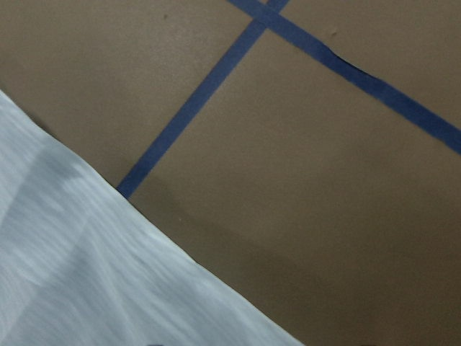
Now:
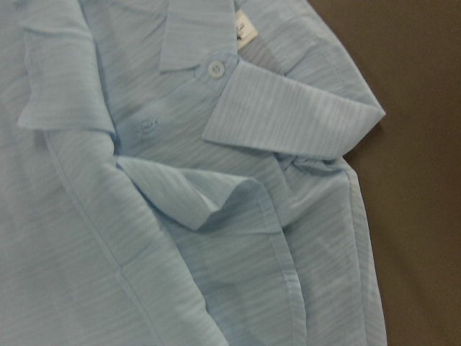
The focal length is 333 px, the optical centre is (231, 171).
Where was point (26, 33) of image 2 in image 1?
out of view
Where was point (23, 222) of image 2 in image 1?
out of view
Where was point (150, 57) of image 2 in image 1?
out of view
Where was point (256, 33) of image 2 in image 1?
out of view
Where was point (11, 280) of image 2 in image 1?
out of view
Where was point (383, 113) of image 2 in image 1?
out of view
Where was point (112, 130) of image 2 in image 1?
out of view
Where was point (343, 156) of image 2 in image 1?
out of view
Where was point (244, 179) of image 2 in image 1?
out of view
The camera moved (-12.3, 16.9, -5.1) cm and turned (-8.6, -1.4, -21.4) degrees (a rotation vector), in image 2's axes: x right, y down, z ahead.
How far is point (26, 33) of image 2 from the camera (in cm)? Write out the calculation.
Same point in image 1: out of view, so can't triangulate
Depth ≈ 28.1 cm
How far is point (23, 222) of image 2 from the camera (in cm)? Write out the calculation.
Same point in image 1: out of view, so can't triangulate
Depth ≈ 26.8 cm
